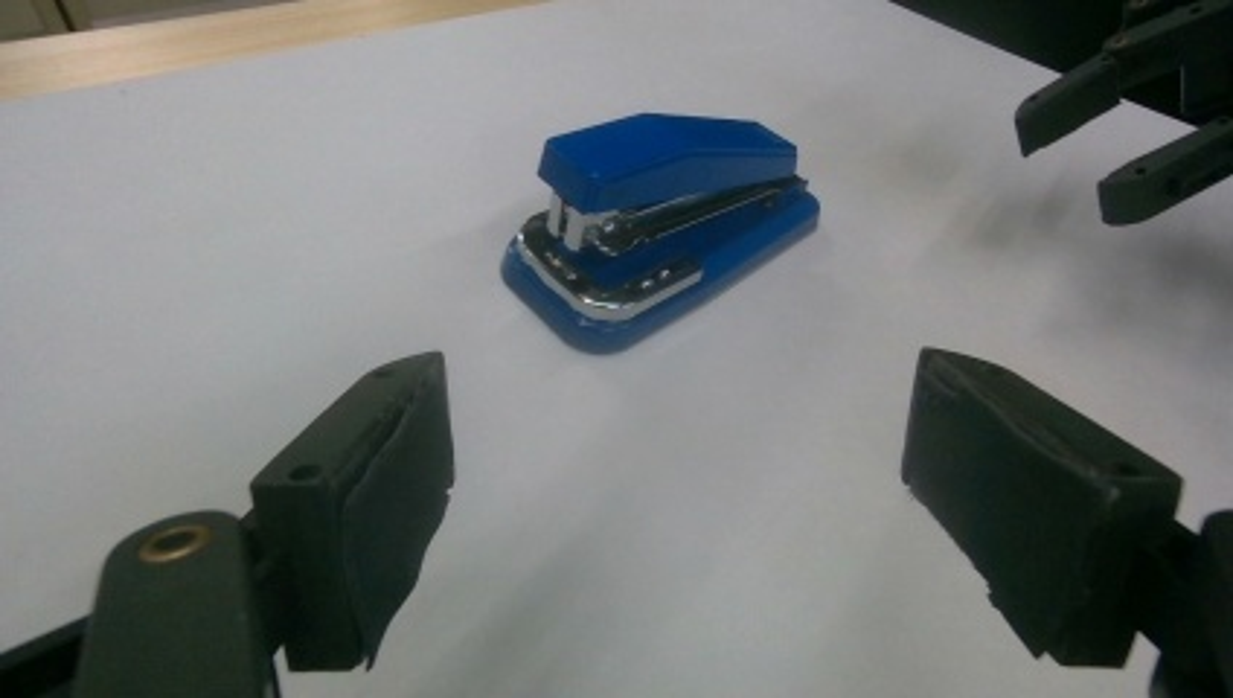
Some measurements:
the blue stapler grasp width - 67 millimetres
